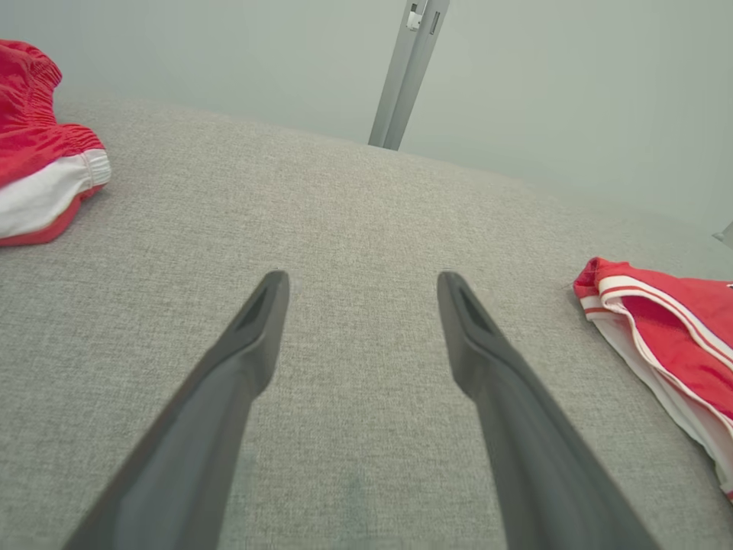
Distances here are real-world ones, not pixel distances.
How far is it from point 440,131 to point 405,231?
21.18 inches

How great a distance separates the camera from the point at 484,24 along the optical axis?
24.05 inches

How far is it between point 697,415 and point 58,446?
0.313 meters

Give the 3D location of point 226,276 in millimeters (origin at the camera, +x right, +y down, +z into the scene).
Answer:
(-77, 1, 203)

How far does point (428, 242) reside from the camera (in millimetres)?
281

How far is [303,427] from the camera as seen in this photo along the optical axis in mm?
160

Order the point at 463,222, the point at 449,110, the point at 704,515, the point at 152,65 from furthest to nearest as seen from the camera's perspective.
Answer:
the point at 449,110 → the point at 152,65 → the point at 463,222 → the point at 704,515

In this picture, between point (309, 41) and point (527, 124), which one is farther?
point (527, 124)

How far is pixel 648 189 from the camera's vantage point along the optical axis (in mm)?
919

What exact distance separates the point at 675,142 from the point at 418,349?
3.196 feet

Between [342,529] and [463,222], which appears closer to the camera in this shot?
[342,529]

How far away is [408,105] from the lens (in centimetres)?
69.4

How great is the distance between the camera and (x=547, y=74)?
685 mm

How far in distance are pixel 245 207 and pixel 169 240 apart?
58 mm

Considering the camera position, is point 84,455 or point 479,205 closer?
point 84,455

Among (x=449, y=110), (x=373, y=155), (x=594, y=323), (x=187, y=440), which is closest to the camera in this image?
(x=187, y=440)

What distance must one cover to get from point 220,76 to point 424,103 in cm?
36.7

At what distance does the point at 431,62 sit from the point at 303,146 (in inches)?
16.55

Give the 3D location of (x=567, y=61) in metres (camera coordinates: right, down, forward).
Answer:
(0.368, -0.390, 0.672)

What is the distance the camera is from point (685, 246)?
1.456 ft

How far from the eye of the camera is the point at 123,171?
245mm

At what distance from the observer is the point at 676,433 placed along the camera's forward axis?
8.49 inches

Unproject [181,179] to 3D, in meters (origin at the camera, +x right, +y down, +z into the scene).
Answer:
(-0.131, -0.068, 0.256)
